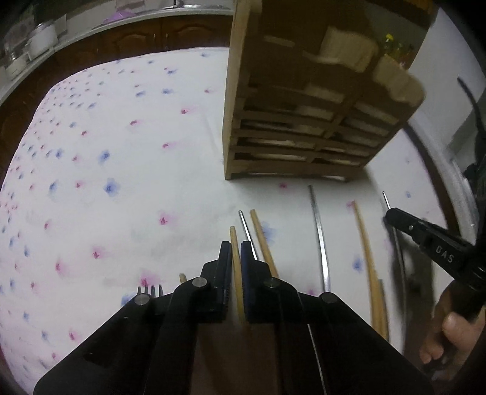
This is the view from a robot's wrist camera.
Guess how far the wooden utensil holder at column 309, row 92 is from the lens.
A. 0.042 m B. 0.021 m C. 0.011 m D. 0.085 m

D

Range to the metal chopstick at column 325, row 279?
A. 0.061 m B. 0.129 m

B

